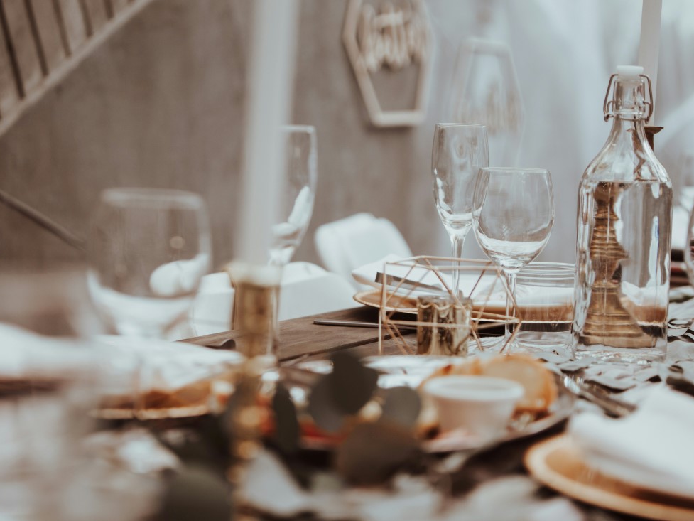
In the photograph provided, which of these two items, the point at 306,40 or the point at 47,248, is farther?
the point at 306,40

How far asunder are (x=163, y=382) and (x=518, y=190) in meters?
0.50

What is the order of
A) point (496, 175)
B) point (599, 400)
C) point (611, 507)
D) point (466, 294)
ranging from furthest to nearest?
point (466, 294) > point (496, 175) > point (599, 400) > point (611, 507)

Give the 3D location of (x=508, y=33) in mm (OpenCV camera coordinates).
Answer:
(1034, -1453, 5077)

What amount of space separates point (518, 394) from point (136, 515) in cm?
30

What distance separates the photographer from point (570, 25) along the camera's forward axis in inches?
221

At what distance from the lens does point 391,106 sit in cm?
420

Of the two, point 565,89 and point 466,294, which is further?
point 565,89

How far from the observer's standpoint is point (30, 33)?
2456 millimetres

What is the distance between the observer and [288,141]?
0.93 metres

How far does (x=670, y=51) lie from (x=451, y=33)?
2817 mm

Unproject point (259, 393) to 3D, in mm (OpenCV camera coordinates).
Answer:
(-67, 102, 607)

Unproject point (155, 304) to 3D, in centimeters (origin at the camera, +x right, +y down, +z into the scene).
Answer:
(-14, 3, 60)

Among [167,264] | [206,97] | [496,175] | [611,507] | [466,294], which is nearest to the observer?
[611,507]

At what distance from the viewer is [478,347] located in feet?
3.33

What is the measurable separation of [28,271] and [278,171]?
15cm

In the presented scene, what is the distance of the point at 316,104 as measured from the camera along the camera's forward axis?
374cm

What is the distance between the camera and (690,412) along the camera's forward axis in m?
0.57

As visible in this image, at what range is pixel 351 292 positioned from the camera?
1642 millimetres

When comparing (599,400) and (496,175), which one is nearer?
(599,400)

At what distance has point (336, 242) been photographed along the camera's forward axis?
1.91 m

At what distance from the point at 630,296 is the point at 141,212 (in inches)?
24.8

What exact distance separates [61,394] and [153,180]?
2.62 meters
